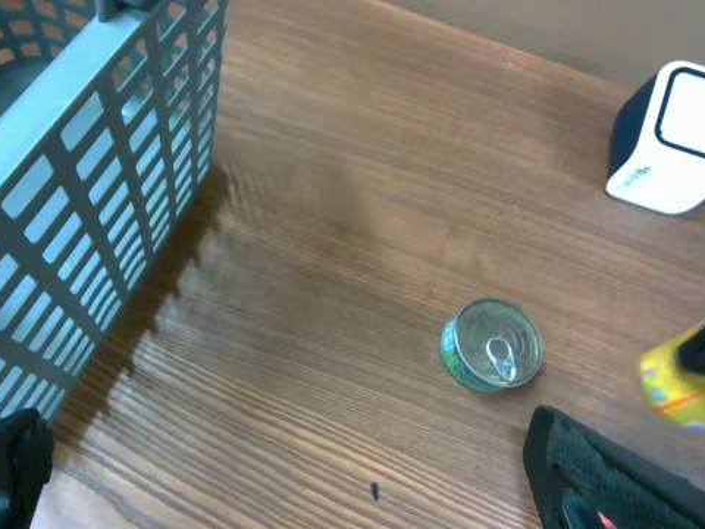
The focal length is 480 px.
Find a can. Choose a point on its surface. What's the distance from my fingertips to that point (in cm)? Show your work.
Where the fingertips would meet: pixel (283, 434), depth ≈ 9.5 cm
Can: pixel (491, 340), depth ≈ 39.1 cm
Ahead = object depth − fingertip depth = 39.1 − 9.5 = 29.6 cm
Right of the fingertips ≈ 16.8 cm
Down from the fingertips ≈ 2.7 cm
Distance = √(ahead² + right² + down²) = √(29.6² + 16.8² + 2.7²) = 34.1 cm
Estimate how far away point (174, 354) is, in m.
0.40
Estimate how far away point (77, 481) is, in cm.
35.1
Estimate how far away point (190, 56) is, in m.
0.26
